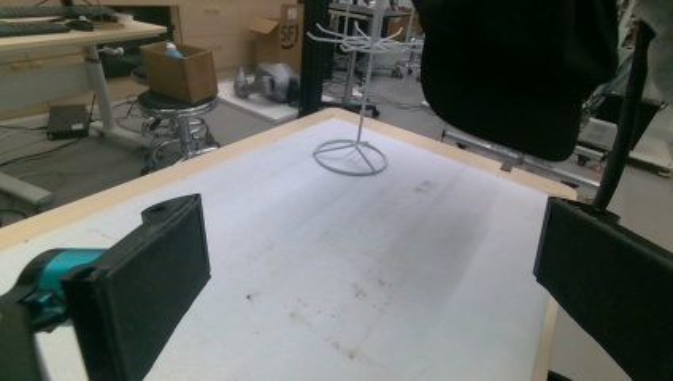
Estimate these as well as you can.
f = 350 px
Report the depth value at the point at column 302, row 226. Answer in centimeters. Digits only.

46.6

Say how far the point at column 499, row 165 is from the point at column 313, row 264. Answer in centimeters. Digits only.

48.9

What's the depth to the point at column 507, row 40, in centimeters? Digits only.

27.5

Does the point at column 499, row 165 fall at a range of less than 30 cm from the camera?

No.

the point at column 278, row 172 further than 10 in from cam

Yes.

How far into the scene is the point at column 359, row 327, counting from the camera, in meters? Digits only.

0.340

